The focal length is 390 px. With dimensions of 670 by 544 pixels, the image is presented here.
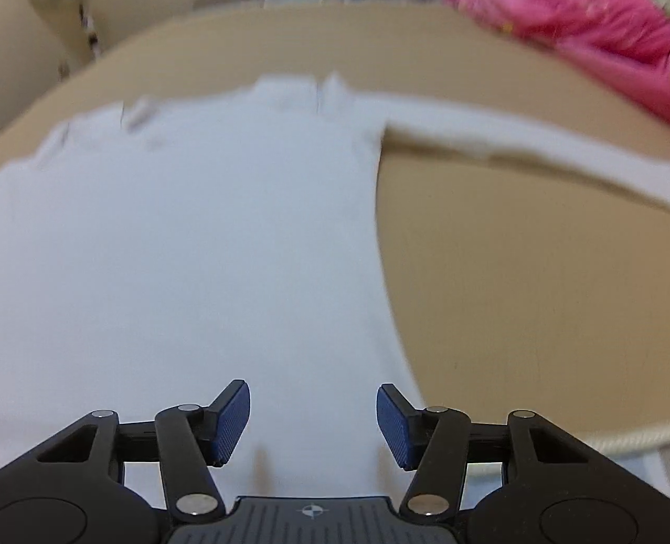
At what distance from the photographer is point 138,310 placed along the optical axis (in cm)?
27.8

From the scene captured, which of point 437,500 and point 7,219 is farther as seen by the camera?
point 7,219

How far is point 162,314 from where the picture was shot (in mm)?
276

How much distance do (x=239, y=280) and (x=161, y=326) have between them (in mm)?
69

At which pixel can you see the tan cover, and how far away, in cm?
(554, 303), 27.5 cm

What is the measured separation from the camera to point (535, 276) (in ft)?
0.965

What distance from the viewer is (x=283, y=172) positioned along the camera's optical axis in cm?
37.9

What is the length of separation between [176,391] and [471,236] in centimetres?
26.5

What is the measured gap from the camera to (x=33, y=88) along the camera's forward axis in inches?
57.21

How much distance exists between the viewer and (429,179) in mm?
387

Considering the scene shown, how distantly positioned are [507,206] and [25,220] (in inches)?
21.19

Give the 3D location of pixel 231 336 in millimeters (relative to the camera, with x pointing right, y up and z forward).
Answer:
(-71, -44, 263)

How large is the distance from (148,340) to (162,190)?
180 millimetres

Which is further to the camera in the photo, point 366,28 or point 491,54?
point 366,28

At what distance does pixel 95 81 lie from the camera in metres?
0.807

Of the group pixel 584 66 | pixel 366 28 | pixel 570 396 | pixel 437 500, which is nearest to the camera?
pixel 437 500

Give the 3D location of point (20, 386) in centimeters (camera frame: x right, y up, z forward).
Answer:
(-25.4, -8.8, 23.4)

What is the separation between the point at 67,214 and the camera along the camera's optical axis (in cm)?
36.0
